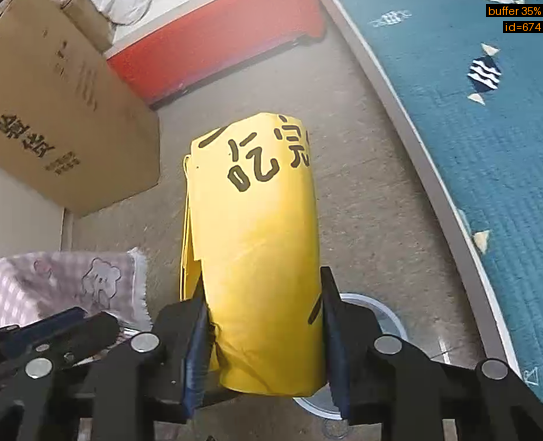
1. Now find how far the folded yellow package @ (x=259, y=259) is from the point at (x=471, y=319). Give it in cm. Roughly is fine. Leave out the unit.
89
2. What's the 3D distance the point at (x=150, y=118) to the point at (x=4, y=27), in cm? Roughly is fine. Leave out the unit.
75
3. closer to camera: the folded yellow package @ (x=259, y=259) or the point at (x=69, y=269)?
folded yellow package @ (x=259, y=259)
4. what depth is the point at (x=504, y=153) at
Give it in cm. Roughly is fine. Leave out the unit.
49
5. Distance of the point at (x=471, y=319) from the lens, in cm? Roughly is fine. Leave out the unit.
78
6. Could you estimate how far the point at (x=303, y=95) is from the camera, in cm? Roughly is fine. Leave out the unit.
123
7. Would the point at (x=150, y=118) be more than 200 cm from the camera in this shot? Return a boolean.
false
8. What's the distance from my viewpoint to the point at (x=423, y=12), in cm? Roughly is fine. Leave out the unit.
66
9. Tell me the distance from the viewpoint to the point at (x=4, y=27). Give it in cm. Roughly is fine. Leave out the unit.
63
